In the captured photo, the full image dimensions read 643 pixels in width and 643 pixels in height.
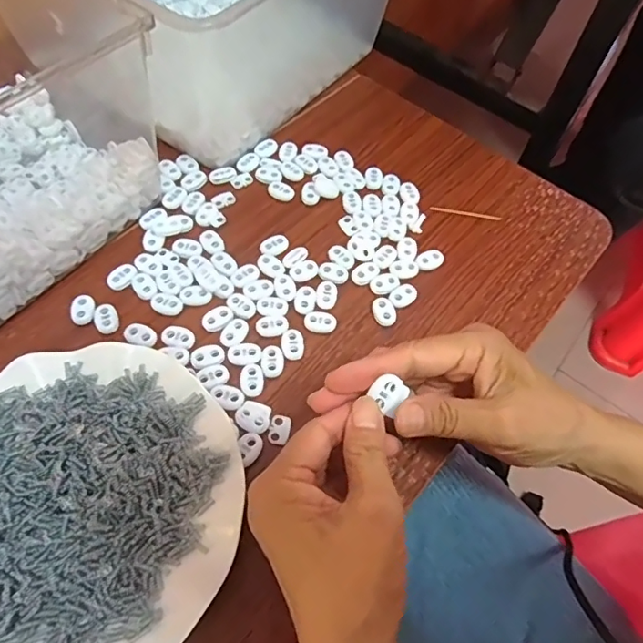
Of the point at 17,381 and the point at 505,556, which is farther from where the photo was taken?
the point at 505,556

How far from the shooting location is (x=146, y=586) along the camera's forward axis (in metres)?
0.266

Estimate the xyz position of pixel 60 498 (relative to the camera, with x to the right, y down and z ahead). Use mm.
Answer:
(-143, 97, 284)

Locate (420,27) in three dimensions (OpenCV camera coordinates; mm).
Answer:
(249, -740, 1301)

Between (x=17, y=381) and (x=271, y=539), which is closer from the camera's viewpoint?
(x=271, y=539)

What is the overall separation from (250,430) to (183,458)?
1.78 inches

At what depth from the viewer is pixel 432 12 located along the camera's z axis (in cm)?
127.6

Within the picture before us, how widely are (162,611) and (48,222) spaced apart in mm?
264

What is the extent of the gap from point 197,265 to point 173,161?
0.374 ft

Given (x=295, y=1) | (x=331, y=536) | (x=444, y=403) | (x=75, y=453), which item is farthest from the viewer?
(x=295, y=1)

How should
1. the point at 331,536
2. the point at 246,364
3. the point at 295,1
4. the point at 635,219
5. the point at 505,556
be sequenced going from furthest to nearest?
the point at 635,219 → the point at 295,1 → the point at 505,556 → the point at 246,364 → the point at 331,536

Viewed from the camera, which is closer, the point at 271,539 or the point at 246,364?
the point at 271,539

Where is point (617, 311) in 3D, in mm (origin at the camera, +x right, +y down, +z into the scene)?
(548, -18, 955)

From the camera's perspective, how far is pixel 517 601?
1.294 ft

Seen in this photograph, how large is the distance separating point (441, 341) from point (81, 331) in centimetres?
23.9

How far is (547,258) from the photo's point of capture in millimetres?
417

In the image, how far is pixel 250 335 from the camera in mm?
359

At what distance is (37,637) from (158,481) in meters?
0.088

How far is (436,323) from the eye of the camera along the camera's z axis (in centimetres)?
38.1

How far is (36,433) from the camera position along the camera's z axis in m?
0.295

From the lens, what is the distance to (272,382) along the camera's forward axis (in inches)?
13.51

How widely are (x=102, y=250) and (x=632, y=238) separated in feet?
3.306

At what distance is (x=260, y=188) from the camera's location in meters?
0.434
